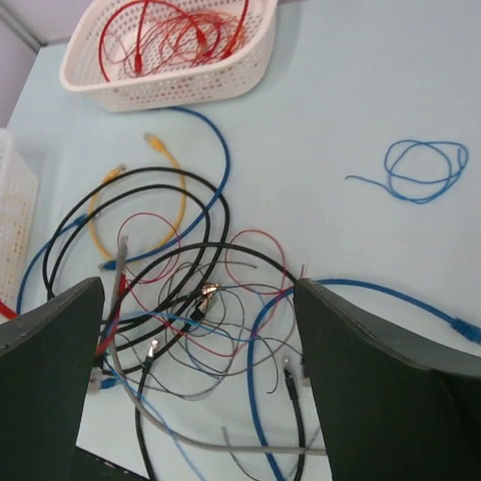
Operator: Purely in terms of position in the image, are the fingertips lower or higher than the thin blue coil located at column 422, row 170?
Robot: lower
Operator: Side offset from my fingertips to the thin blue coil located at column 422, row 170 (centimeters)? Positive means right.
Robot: 25.3
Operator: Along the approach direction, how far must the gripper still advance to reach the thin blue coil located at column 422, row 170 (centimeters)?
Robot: 26.0
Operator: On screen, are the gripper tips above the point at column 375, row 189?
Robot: no
